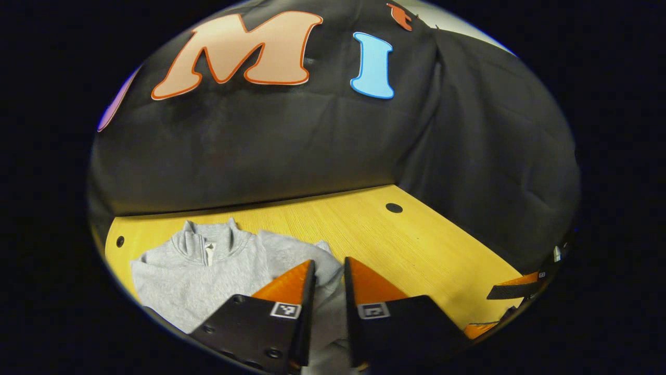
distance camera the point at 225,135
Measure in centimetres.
The depth is 26 centimetres.
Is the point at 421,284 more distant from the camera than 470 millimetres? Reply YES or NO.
NO.
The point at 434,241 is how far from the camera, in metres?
That's 0.31 metres.
